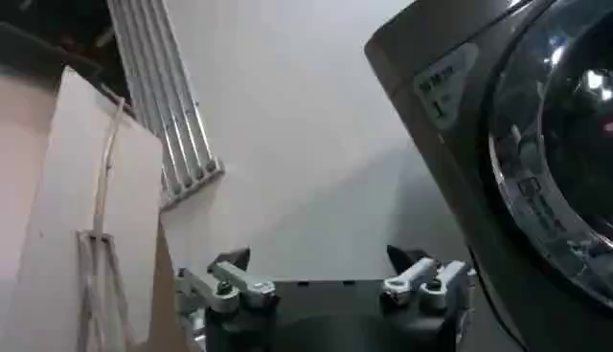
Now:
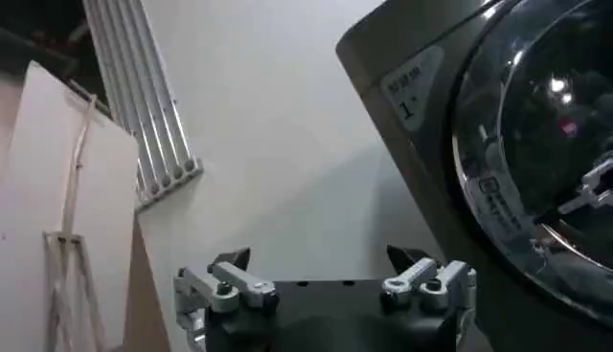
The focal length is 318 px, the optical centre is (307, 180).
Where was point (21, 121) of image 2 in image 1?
[56, 123]
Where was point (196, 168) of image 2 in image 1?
[217, 169]
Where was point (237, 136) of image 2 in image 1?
[257, 137]
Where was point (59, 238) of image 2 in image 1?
[91, 237]
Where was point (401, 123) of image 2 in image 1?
[433, 123]
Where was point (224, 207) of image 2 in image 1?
[245, 207]
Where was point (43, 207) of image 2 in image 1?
[76, 206]
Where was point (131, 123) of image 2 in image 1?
[154, 124]
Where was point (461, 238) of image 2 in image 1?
[496, 240]
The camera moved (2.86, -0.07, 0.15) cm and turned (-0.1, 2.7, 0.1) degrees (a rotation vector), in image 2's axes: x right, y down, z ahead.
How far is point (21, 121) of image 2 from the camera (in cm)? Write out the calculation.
In image 1: (56, 123)
Lens distortion: small
Without the rotation = (56, 123) rotated by (0.1, -2.7, -0.1) degrees = (31, 121)
Parallax in x = 31 − 21 = 10 px
Pixels from centre = 31 − 307 = -276 px
Depth = (focal length × move right − pixels from centre × move ahead) / parallax = (318 × 2.86 − (-276) × 0.15) / 10 = (909.48 − (-41.4)) / 10 = 950.88 / 10 = 95.1 cm
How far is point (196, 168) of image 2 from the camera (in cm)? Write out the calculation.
In image 1: (217, 169)
Lens distortion: small
Without the rotation = (217, 169) rotated by (0.1, -2.7, -0.1) degrees = (201, 168)
Parallax in x = 201 − 196 = 5 px, too small to triangulate
Estimated depth ≈ 171.7 cm
